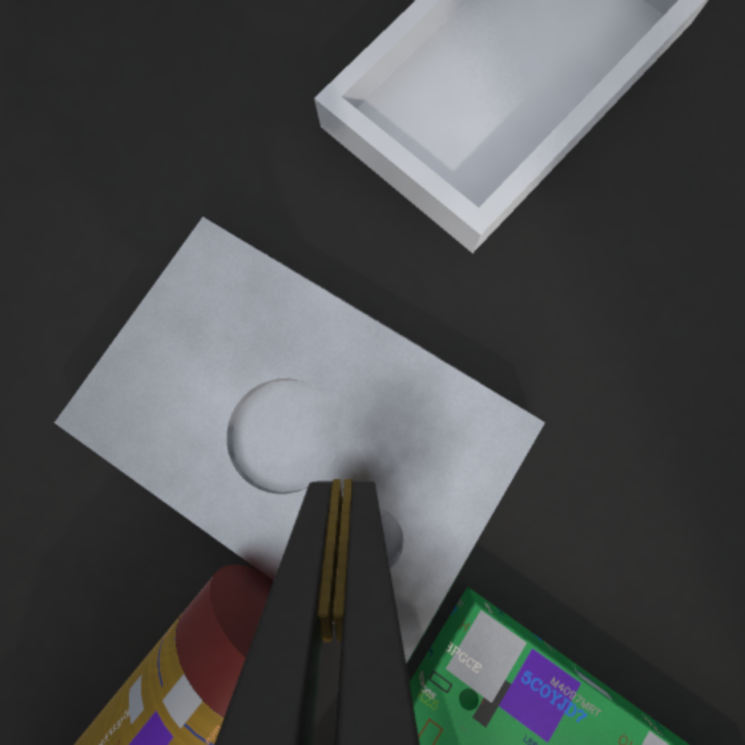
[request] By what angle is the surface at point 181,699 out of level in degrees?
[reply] 14°.
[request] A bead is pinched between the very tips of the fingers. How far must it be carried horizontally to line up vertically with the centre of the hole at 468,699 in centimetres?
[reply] 8 centimeters.
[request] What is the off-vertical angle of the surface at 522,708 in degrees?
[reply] 90°.
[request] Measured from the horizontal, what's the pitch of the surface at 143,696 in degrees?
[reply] 40°.
